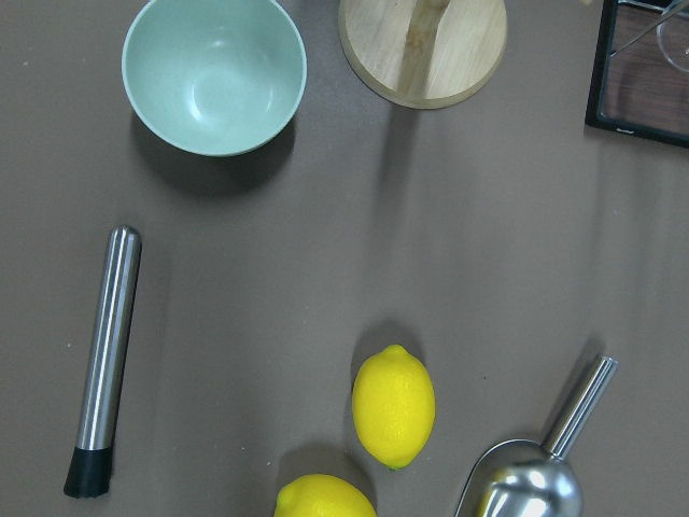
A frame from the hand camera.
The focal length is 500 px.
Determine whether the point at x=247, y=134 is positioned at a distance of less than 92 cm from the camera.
yes
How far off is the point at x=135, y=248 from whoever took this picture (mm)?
Maybe 396 mm.
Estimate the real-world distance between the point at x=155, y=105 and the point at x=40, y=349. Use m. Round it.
Straight line: 0.22 m.
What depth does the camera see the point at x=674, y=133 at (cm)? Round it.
Somewhere near 45 cm.
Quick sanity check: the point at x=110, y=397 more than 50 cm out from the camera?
no
